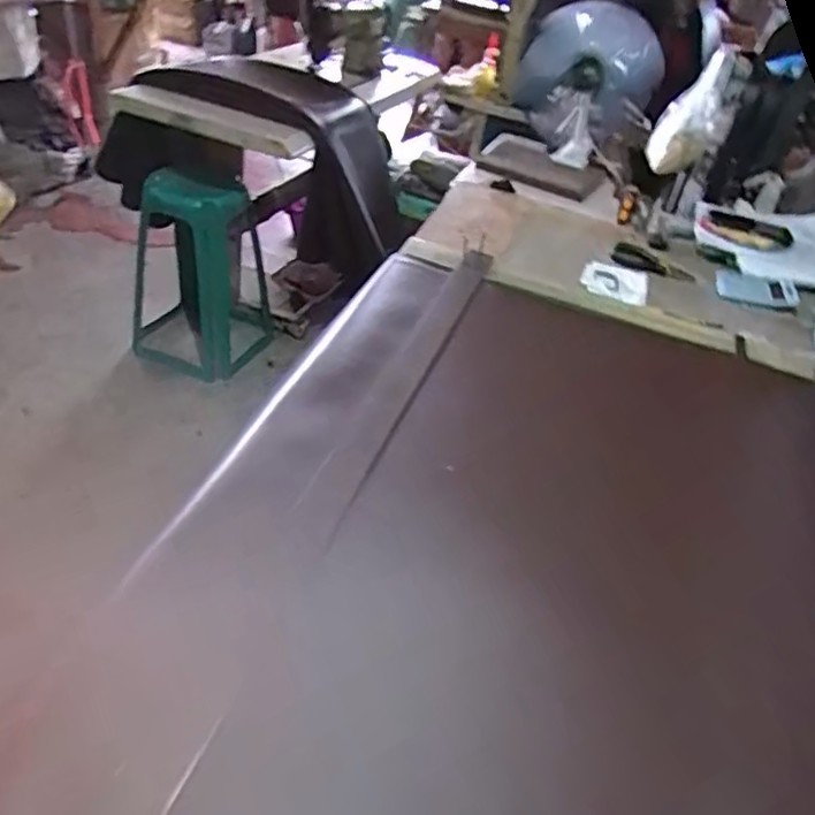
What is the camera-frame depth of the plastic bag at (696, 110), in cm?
162.4
